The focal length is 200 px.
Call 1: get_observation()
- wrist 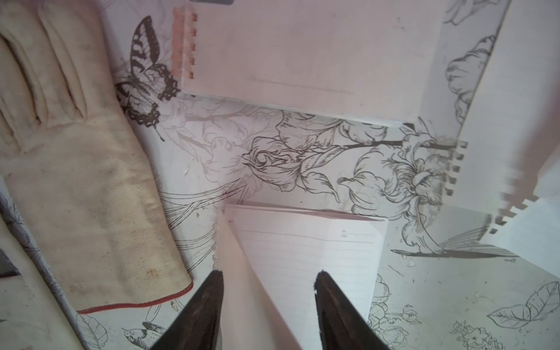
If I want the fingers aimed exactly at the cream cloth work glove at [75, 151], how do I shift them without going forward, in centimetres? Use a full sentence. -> The planar move that aligns the end effector with the cream cloth work glove at [75, 151] is 15.1 centimeters to the left and 3.2 centimeters up.
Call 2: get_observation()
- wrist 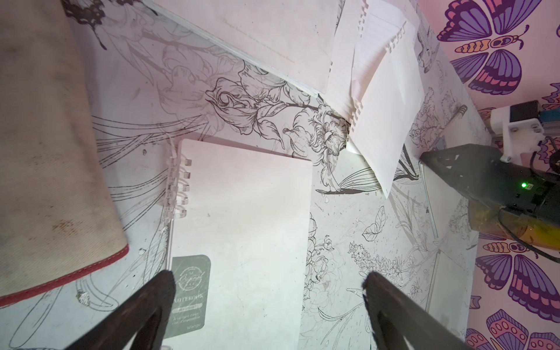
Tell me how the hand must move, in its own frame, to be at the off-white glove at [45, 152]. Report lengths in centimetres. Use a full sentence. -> The displacement from the fingertips to the off-white glove at [45, 152] in the end-effector frame is 12.5 centimeters to the left, 4.8 centimeters up and 4.0 centimeters forward.
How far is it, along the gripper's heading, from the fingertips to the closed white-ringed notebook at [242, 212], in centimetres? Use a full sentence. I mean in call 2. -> Depth-wise, along the approach, the closed white-ringed notebook at [242, 212] lies in front of the fingers by 9.0 centimeters.
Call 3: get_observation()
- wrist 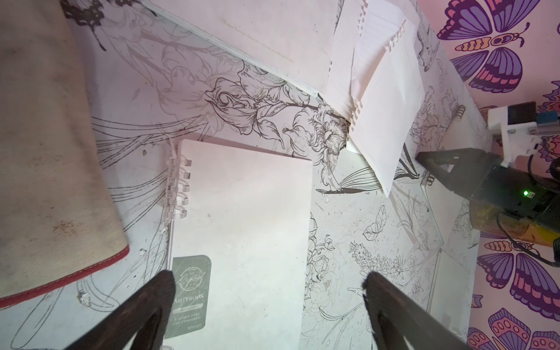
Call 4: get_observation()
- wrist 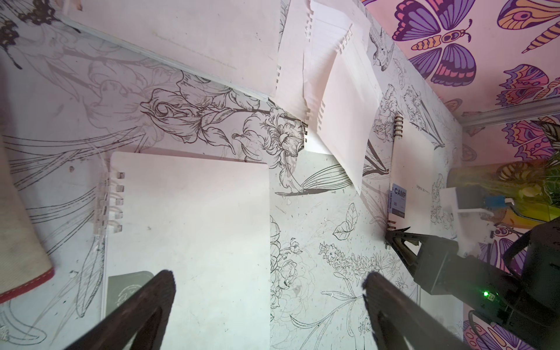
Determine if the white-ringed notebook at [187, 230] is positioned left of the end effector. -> yes
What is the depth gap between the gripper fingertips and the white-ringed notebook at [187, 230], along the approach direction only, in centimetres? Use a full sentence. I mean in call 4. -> The axial distance from the jaws to the white-ringed notebook at [187, 230] is 7.6 centimeters.
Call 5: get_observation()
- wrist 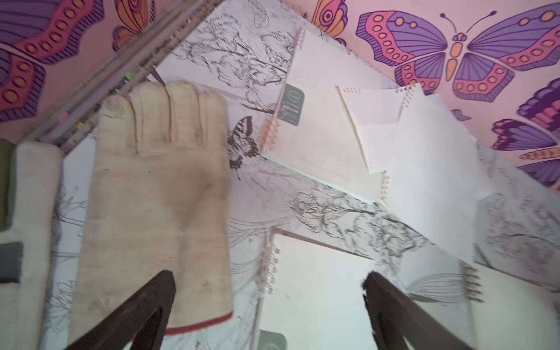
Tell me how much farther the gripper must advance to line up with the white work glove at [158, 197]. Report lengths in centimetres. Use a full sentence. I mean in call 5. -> Moving straight along its axis, the tool tip reaches the level of the white work glove at [158, 197] after 10.0 centimeters.
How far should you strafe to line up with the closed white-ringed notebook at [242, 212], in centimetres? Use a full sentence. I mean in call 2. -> To be in line with the closed white-ringed notebook at [242, 212], the fingertips should slide 2.7 centimeters to the left.
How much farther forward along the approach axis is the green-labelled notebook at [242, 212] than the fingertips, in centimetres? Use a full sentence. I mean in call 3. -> The axial distance from the jaws to the green-labelled notebook at [242, 212] is 9.0 centimeters.
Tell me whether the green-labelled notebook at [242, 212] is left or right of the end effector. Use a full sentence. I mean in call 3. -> Measured against the claw, the green-labelled notebook at [242, 212] lies left.
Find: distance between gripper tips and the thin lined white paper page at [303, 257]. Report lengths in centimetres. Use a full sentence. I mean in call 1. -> From the end effector fingertips to the thin lined white paper page at [303, 257] it is 9.9 centimeters.
